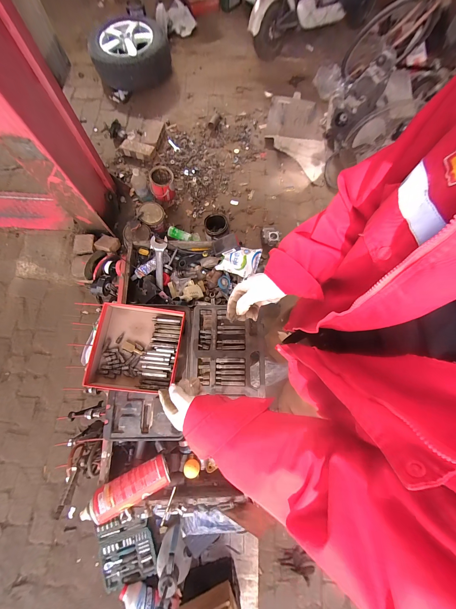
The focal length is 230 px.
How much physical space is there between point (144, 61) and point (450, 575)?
7.328ft

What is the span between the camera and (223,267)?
0.693 metres

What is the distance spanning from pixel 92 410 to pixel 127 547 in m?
0.969

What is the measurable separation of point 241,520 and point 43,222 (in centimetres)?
171.7

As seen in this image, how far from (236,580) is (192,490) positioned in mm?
865

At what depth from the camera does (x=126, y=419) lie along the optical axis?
56.0 centimetres

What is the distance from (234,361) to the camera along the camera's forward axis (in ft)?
1.939

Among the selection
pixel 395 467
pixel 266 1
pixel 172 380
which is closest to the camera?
pixel 395 467

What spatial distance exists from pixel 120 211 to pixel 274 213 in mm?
985

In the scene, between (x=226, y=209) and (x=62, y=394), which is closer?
(x=62, y=394)

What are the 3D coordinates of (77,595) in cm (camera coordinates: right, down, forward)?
(-68.1, 131.2, 103.1)

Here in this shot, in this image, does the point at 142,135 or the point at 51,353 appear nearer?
the point at 51,353

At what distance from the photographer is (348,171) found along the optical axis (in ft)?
1.262

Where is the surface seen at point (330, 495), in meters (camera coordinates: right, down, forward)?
(0.121, 0.225, 0.268)

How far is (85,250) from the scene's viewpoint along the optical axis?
127.3cm

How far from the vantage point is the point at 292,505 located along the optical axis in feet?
1.004

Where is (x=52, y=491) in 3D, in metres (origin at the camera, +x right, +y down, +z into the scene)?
(-0.855, 0.911, 1.115)

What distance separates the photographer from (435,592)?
0.550 feet

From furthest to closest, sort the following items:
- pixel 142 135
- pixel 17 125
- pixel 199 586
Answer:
pixel 142 135, pixel 199 586, pixel 17 125

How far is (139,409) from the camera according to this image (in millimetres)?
568

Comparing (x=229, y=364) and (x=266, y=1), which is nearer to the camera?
(x=229, y=364)

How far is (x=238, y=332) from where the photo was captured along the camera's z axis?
0.610 m

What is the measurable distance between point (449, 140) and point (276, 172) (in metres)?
1.650
